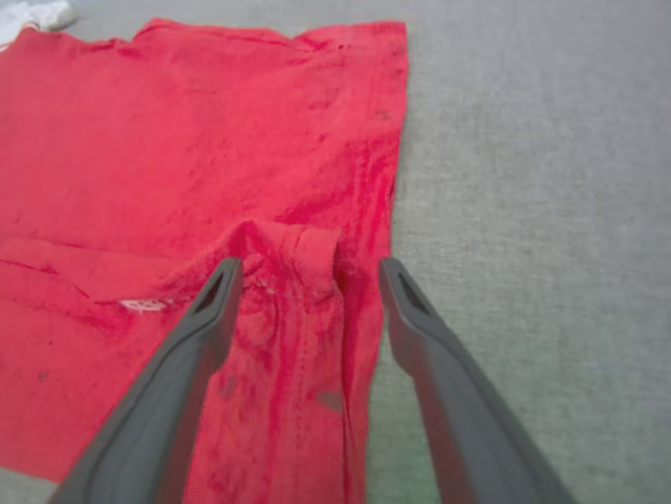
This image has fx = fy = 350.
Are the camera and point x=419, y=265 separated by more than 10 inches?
No.
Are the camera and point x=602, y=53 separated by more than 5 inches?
Yes.
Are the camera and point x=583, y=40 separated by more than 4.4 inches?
Yes.
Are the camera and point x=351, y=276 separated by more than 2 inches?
Yes.
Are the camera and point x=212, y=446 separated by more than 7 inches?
No.
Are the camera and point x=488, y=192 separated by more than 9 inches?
No.
